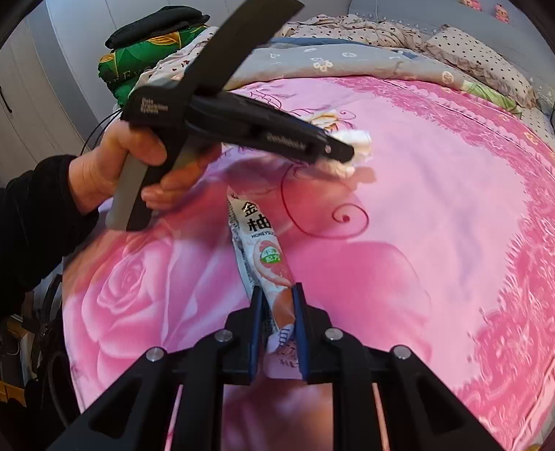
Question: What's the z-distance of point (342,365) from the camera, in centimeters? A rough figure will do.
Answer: 6 centimeters

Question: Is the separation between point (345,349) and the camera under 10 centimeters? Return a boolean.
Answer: true

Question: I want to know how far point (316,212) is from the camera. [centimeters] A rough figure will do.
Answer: 19 centimeters

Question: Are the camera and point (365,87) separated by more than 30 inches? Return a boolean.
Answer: false

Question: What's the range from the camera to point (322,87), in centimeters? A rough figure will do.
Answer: 39 centimeters

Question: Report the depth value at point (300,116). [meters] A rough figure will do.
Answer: 0.32 meters

